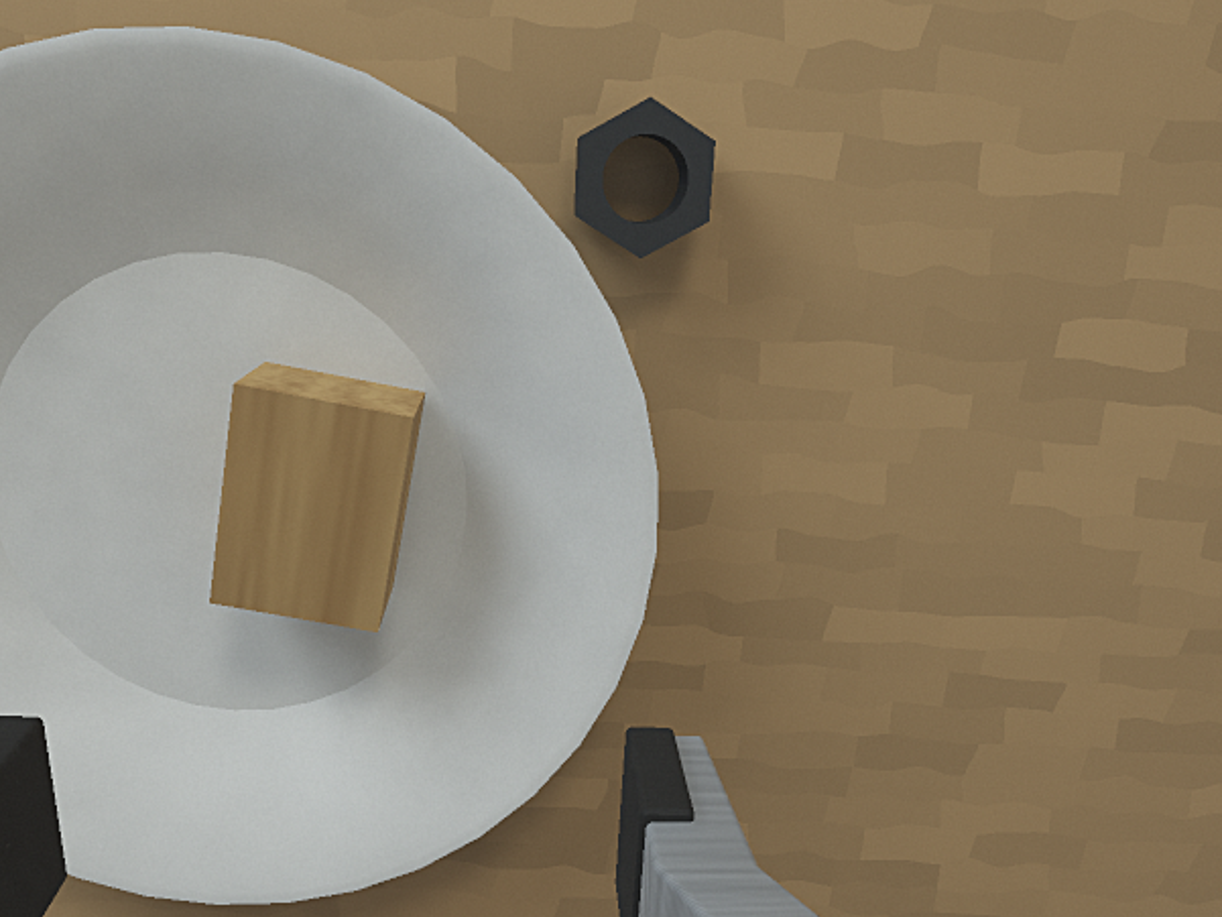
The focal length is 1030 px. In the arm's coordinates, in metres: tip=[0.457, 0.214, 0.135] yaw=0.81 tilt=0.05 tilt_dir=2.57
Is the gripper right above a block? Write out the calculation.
Block: pixel (314, 495)
Where the gripper would land: (416, 551)
Gap right in the picture ≈ -0.017 m
Gap up in the picture ≈ 0.020 m
Picture right, in the arm's axes = (cos(yaw), sin(yaw)) = (cos(0.81), sin(0.81)) = (0.689, 0.724)
Picture up, in the arm's axes = (-sin(yaw), cos(yaw)) = (-0.724, 0.689)
Move = gap right × picture right + gap up × picture up = -0.017 × (0.689, 0.724) + 0.020 × (-0.724, 0.689) = (-0.026, 0.001) m
Goal = tip + move = (0.457, 0.214) + (-0.026, 0.001) = (0.431, 0.215) m
Distance to move = √((-0.026)² + 0.001²) = 0.026 m
Lined up (within 0.02 m)? 0.026 ≥ 0.02, so no
